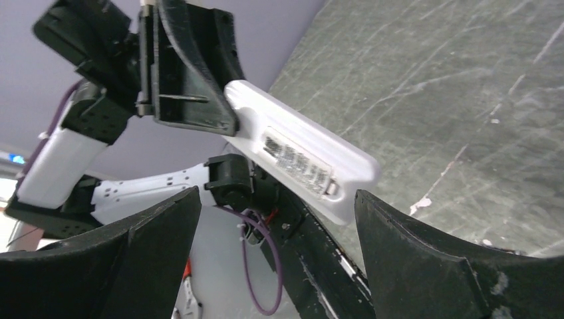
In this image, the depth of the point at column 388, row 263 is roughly ten centimetres.
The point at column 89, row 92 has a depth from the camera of thirty-one centimetres.
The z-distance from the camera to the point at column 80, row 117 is thirty-one centimetres.
